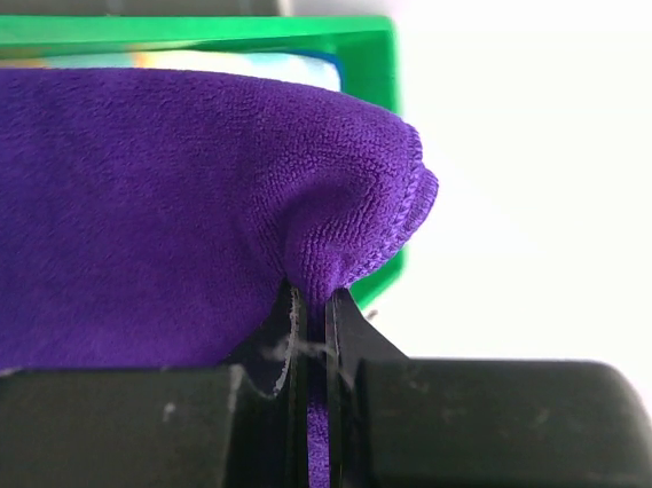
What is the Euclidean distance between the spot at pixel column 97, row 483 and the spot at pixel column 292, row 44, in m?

0.324 metres

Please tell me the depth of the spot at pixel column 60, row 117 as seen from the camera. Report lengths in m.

0.132 metres

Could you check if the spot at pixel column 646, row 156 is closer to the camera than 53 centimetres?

yep

